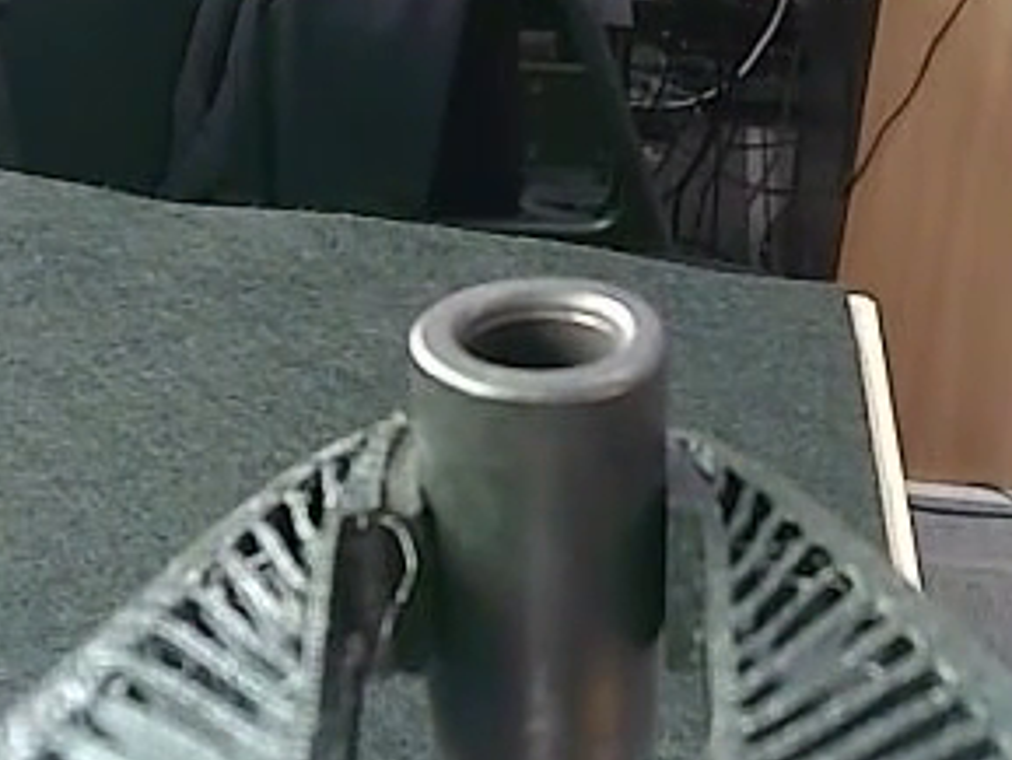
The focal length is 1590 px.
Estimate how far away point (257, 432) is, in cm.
35.5
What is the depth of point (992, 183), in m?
1.129
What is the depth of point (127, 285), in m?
0.399
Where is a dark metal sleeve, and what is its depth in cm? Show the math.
Pixel: (565, 642)
Edges: (429, 544), (663, 537)
Size in pixels = √((663 − 429)² + (544 − 537)²) = 234 px
True size ≈ 1.7 cm
Depth = focal length × true size / size in pixels = 1590 × 1.7 / 234 = 11.6 cm
